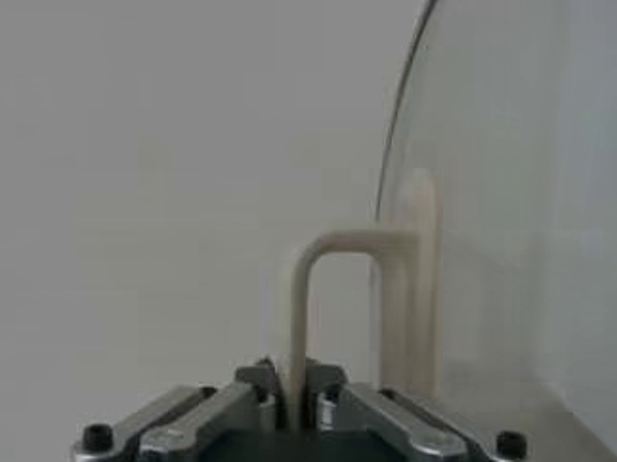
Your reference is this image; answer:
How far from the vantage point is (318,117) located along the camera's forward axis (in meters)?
0.558

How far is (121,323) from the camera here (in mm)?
564

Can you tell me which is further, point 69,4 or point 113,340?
point 113,340

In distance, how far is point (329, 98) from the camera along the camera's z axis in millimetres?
557

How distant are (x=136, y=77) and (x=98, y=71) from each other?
1.33 inches

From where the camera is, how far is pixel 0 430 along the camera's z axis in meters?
0.564

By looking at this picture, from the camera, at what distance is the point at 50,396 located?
1.855 feet

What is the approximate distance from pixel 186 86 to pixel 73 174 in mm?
127

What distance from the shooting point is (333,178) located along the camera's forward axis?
565 millimetres

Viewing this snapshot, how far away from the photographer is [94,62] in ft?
1.756

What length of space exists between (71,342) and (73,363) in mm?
20

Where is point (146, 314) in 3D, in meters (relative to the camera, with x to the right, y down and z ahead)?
(-0.148, 0.075, 0.565)

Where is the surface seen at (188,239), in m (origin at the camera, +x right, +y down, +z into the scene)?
(-0.109, 0.008, 0.561)

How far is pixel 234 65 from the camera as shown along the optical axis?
0.547 meters

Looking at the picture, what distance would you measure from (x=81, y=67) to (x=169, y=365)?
0.909 ft

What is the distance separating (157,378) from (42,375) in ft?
0.347

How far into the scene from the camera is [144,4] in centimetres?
53.4

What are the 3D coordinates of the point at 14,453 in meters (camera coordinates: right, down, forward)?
(-0.274, 0.207, 0.568)

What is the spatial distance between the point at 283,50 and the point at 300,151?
0.090 meters
